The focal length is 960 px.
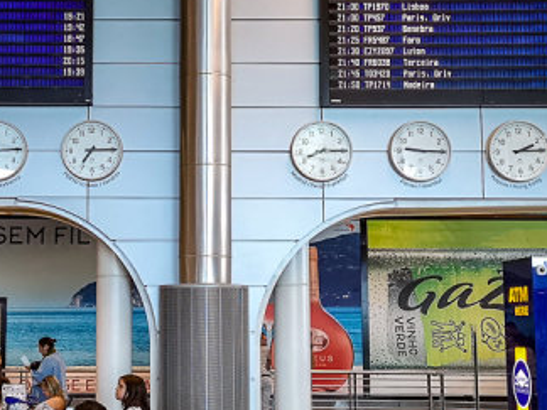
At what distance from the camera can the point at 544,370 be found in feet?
27.9

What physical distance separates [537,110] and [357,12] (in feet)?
6.56

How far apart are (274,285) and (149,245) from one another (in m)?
1.30

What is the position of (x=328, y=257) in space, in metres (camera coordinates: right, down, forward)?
(1.03, 1.01, 18.81)

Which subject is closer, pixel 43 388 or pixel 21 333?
pixel 43 388

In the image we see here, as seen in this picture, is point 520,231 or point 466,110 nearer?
point 466,110

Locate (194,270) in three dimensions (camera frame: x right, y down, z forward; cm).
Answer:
(-74, 61, 896)

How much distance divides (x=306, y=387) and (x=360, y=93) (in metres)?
2.91

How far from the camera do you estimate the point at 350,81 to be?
952 centimetres

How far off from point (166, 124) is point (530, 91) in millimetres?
3512

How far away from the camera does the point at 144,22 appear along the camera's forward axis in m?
9.46

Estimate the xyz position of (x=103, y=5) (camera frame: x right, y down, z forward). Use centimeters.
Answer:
(-168, -197, 941)

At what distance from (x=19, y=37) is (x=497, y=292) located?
39.8 feet

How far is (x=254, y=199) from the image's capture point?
9483 millimetres

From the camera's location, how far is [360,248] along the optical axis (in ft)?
61.7

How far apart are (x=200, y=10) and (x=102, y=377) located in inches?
145

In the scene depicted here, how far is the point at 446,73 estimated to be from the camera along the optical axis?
9.59 meters

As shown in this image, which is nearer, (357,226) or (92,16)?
(92,16)

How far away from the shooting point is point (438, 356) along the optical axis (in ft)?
61.0

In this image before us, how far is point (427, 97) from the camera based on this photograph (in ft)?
31.3

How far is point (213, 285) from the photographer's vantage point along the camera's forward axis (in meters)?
8.86
